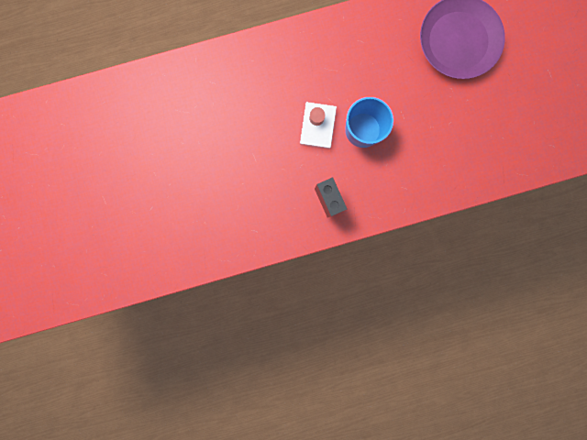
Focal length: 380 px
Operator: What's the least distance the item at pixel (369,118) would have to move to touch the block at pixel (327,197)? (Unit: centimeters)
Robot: 9
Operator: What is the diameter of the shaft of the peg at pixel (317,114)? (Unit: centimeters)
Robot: 3
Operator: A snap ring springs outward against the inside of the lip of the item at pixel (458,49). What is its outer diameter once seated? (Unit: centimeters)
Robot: 17
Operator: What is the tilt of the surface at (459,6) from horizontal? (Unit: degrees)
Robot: 30
